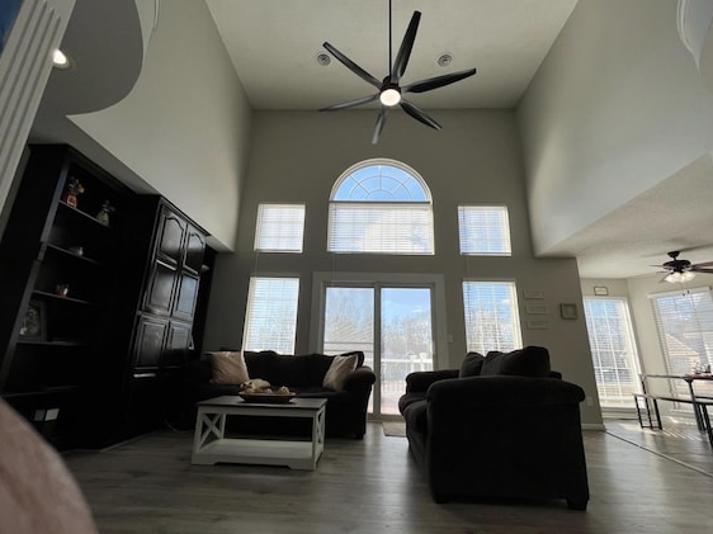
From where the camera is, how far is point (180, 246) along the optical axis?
143 inches

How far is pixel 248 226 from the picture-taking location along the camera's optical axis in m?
5.12

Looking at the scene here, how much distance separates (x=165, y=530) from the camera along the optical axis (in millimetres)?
1475

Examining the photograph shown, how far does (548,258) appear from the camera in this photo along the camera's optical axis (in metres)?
4.82

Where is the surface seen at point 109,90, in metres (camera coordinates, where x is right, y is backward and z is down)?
(-1.38, -1.88, -0.98)

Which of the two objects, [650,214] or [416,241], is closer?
[650,214]

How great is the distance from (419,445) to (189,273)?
10.0 feet

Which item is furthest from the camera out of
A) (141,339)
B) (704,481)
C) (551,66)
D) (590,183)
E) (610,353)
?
(610,353)

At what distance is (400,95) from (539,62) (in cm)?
287

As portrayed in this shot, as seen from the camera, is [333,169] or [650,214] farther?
[333,169]

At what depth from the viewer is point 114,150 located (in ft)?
8.42

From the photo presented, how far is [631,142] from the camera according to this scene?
3095 millimetres

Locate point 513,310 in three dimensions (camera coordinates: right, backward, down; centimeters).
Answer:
(215, -470, 60)

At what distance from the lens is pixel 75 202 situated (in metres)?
2.67

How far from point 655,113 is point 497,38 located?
2.54 m

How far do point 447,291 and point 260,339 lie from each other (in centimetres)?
268

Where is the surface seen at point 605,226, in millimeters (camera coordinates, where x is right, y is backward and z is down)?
(2692, -3723, -437)

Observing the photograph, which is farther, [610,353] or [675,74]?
[610,353]

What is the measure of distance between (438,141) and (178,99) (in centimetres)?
373

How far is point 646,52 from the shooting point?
2.89 metres

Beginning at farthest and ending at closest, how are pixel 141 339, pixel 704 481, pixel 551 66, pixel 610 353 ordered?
pixel 610 353 → pixel 551 66 → pixel 141 339 → pixel 704 481

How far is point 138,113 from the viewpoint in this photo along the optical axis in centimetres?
284

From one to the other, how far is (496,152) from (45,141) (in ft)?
17.8
